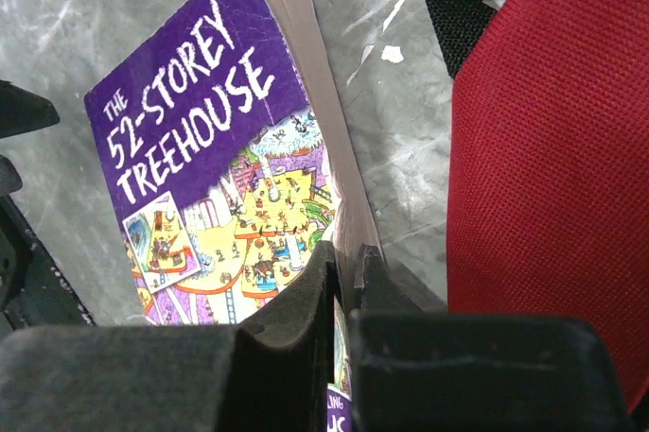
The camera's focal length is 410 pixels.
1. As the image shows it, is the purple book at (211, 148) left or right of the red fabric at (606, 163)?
left
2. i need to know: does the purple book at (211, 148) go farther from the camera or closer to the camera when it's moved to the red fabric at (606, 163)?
closer
